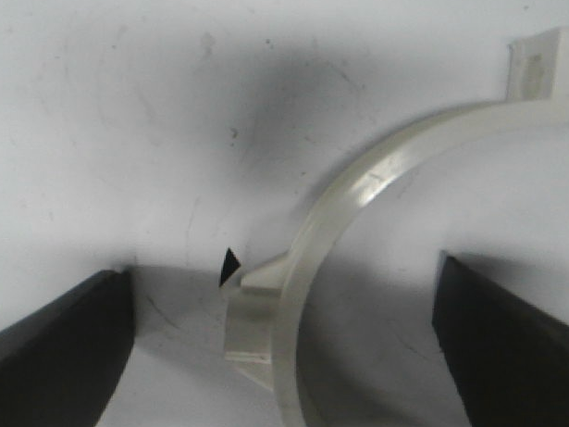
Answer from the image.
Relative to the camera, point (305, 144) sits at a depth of 11.8 cm.
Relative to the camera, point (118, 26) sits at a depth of 11.2 cm.
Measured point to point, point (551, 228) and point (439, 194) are 3.2 cm apart.
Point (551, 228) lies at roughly 12.2 cm from the camera.
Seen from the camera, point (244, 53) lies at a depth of 11.3 cm.
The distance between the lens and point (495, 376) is 9.4 cm.
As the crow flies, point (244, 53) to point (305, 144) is 2.8 cm.
